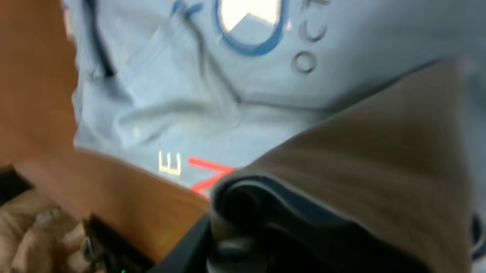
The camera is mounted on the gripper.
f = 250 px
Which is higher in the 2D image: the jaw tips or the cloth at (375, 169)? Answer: The cloth at (375, 169) is higher in the 2D image.
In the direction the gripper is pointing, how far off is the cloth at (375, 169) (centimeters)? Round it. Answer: It's 5 centimeters.
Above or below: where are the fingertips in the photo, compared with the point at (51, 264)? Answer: The fingertips appear above the point at (51, 264) in the photo.
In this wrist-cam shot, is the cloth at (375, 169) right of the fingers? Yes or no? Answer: yes
